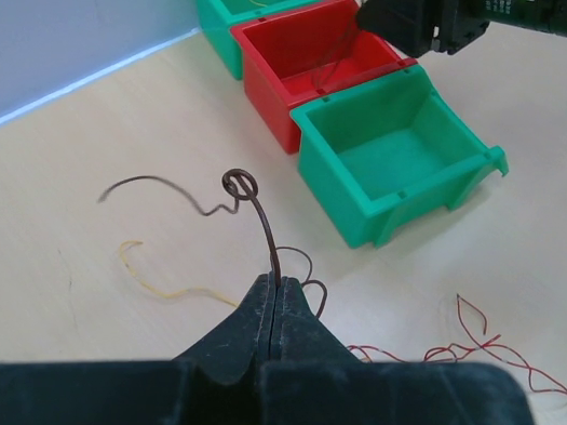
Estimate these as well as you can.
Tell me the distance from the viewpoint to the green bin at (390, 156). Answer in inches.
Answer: 17.2 in
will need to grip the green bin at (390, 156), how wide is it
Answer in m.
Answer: 0.161 m
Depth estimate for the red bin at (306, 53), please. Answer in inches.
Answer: 18.4 in
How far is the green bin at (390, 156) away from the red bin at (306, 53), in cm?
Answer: 15.1 cm
